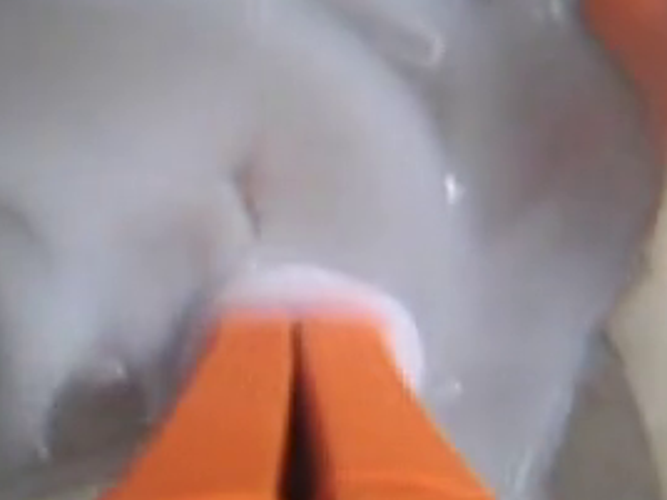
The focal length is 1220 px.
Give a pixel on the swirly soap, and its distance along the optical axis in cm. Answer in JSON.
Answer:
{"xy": [1, 105], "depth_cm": 10.4}

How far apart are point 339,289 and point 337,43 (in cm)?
2.5

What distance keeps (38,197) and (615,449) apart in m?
0.072

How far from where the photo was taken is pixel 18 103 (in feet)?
0.343

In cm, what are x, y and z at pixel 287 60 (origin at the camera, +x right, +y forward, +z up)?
(-0.4, 11.0, 1.7)

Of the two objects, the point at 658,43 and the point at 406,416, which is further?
the point at 658,43

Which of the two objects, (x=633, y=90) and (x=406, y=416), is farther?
(x=633, y=90)

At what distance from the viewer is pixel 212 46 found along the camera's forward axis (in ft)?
0.352

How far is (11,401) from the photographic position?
0.384 ft

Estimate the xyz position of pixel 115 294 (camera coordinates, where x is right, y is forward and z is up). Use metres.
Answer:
(-0.020, 0.116, -0.004)

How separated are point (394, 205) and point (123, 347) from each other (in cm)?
2.9

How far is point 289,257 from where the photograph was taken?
4.68 inches

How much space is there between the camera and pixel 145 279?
0.116 m

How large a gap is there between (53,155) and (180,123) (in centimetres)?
1.2

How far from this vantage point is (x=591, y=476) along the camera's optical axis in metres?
0.143

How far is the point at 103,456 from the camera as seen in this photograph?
12.3 cm

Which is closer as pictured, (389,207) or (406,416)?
(406,416)

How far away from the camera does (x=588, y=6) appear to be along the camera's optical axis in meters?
0.116
